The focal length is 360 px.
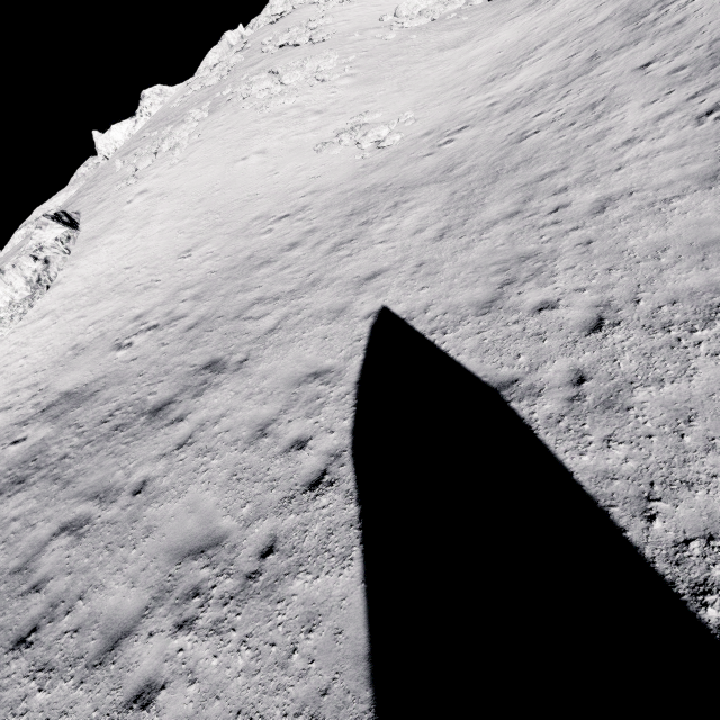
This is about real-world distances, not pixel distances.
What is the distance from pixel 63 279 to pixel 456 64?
26.9 meters

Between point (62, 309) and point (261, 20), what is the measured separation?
2098 inches

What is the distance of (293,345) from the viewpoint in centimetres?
1006

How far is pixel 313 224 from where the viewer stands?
15375 mm

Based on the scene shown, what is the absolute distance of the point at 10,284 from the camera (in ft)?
64.5

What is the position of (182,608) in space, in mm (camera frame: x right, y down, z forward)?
(-2809, 3933, 5707)

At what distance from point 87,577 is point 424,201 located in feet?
46.0

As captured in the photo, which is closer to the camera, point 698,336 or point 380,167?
point 698,336

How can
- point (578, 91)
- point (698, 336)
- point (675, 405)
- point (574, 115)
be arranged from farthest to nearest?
point (578, 91), point (574, 115), point (698, 336), point (675, 405)

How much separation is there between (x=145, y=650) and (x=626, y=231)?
11977mm

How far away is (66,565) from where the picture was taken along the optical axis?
734cm

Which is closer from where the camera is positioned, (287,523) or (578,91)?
(287,523)

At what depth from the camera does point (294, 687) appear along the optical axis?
14.4 ft

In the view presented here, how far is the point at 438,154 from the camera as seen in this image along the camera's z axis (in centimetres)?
1538

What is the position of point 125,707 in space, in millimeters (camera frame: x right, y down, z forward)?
(-3227, 4775, 4953)

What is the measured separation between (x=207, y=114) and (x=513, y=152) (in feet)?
83.9

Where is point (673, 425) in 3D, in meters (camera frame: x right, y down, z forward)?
(4.31, 0.91, 4.95)

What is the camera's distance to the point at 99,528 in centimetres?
778

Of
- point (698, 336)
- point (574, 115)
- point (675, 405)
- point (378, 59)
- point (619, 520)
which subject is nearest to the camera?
point (619, 520)

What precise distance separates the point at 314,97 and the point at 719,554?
29312 millimetres

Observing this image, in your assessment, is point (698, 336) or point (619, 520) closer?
point (619, 520)

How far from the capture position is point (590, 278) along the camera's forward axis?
7.50 metres

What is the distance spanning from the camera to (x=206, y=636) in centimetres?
526
